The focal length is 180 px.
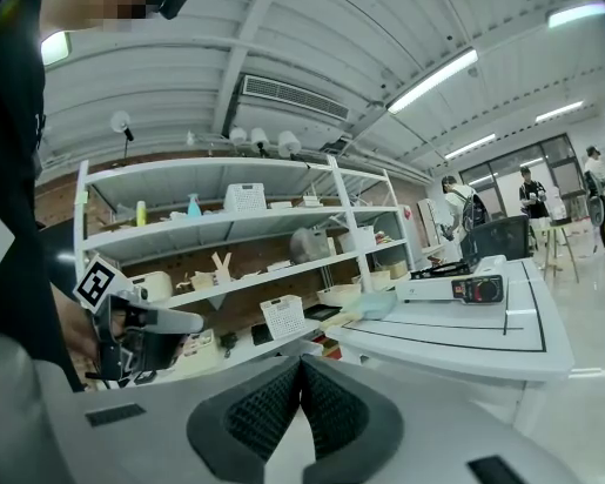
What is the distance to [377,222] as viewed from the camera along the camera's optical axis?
252.5 centimetres

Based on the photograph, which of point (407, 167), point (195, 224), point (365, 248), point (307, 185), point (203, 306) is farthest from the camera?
point (407, 167)

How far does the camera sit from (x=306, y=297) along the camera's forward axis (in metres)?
1.926

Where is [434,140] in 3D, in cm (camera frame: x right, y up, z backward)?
(293.3, 238.5, -327.6)

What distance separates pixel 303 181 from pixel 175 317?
1809 mm

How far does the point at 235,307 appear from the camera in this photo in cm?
151.1

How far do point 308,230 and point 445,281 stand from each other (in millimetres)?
1086

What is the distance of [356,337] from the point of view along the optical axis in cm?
43.2

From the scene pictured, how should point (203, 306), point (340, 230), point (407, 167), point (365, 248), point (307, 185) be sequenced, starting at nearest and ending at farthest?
point (203, 306)
point (365, 248)
point (307, 185)
point (340, 230)
point (407, 167)

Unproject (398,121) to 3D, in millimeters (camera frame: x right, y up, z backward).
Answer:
(1648, 2140, -2632)

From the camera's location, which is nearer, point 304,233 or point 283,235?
point 304,233

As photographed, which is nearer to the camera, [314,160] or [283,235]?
[283,235]

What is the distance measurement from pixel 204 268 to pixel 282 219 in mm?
849

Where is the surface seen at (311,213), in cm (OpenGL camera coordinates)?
(7.4, 23.0, -141.2)

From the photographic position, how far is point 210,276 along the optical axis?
1010mm

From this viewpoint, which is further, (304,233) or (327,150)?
(327,150)

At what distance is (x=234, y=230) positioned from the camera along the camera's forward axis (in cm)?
137.4

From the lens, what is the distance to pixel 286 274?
1170 mm

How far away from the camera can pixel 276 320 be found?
1012 mm

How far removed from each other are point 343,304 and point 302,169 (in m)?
1.222

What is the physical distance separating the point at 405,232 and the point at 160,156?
10.194 feet

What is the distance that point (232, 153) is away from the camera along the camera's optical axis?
2.053 meters

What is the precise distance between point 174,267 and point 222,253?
0.459 meters
